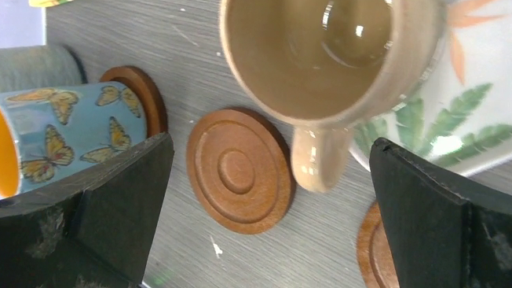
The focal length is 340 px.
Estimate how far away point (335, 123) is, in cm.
14.5
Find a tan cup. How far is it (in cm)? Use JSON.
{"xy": [334, 9], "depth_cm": 20.5}
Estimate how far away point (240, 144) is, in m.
0.281
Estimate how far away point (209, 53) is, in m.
0.295
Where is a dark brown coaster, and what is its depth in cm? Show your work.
Location: (242, 180)
Edges: (227, 109), (252, 232)
Apparent size = sqrt((252 - 227)^2 + (232 - 109)^2) = 126 px
Actual size: about 10.7 cm
Distance = focal length * actual size / apparent size = 340 * 10.7 / 126 = 28.9 cm
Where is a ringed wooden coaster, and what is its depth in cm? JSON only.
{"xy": [129, 75], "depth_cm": 34.0}
